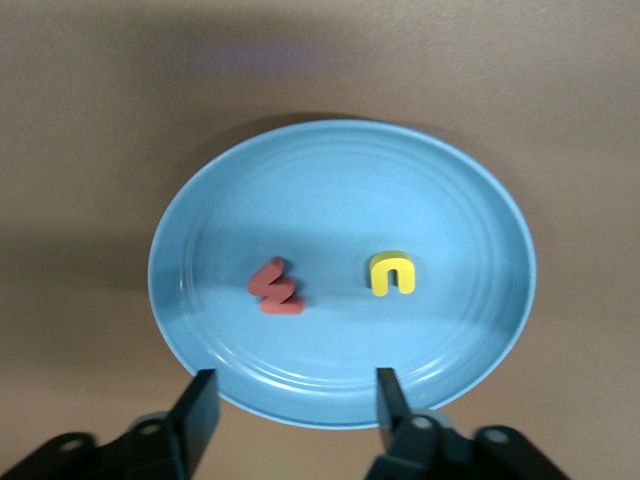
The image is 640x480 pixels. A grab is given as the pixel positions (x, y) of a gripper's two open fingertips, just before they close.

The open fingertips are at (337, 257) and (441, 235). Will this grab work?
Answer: No

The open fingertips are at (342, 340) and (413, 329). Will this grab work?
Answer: No

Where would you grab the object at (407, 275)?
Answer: [[330, 280], [454, 266]]

